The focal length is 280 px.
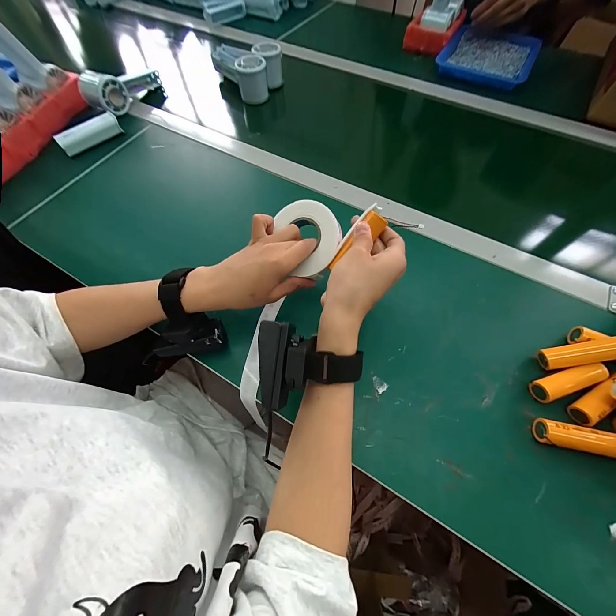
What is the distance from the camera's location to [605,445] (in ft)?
0.833

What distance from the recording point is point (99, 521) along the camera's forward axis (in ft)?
0.523

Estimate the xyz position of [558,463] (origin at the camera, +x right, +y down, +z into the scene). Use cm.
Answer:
(23.5, 14.6, 26.3)

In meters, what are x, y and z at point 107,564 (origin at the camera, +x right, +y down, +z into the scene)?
(-0.104, 0.133, 0.145)

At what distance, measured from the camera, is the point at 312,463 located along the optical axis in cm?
22.4

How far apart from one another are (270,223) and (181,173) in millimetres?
304

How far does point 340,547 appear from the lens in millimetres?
204

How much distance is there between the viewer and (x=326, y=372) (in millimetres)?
228

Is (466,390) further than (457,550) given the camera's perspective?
No

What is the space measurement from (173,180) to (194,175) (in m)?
0.038

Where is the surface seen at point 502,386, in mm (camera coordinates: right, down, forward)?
(206, 83, 296)

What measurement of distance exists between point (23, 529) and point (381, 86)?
78.7cm

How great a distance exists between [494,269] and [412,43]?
60.1 cm

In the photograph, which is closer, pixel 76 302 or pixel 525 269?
pixel 76 302

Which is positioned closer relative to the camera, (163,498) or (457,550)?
(163,498)

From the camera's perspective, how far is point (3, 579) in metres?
0.119

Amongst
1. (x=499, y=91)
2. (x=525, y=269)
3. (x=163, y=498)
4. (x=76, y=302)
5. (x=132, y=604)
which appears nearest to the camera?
(x=132, y=604)

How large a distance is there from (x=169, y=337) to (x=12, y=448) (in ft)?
0.447

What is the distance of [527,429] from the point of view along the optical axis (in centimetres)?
27.6

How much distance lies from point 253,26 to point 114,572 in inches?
42.30

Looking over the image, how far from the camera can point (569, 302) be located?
1.075ft

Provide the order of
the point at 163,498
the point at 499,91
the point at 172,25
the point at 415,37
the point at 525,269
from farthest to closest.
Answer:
the point at 172,25 → the point at 415,37 → the point at 499,91 → the point at 525,269 → the point at 163,498

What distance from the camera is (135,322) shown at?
0.302m
